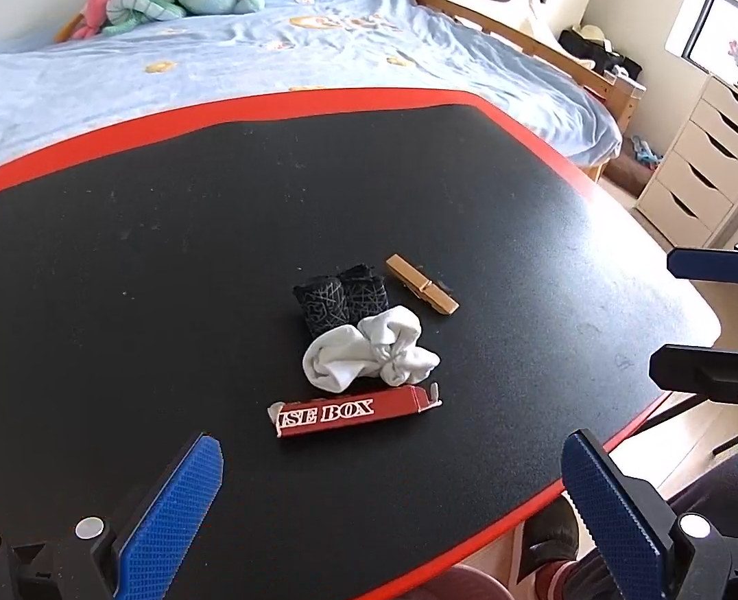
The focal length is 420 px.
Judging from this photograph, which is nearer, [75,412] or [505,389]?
[75,412]

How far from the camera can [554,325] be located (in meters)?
0.302

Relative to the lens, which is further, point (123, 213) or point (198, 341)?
point (123, 213)

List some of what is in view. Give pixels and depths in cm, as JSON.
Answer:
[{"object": "black patterned sock", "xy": [340, 296], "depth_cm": 24.7}, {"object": "blue sheet", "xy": [223, 57], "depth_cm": 75.4}, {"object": "crumpled white cloth", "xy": [370, 354], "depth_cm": 23.1}, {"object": "flattened red box", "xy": [349, 412], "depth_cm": 21.7}, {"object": "wooden clothespin", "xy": [422, 283], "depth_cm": 29.7}]

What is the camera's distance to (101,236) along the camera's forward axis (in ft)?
0.961

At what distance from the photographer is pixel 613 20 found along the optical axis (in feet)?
5.279

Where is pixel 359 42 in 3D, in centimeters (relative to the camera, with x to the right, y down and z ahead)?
(-3.3, -65.7, 93.2)

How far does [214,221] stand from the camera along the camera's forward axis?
320 mm

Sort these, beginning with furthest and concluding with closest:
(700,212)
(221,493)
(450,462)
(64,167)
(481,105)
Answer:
(700,212)
(481,105)
(64,167)
(450,462)
(221,493)

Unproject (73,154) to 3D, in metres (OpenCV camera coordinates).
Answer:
(-0.331, -0.166, 0.365)

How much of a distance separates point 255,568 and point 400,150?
40.4 centimetres

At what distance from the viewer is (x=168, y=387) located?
0.738 feet

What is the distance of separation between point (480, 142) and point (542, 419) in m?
0.361

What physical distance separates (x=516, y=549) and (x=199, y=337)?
2.056 ft

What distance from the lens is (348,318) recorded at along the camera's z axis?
254 millimetres

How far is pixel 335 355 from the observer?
0.745 feet

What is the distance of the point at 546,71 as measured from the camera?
93.5 cm

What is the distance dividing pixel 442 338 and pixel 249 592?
195mm
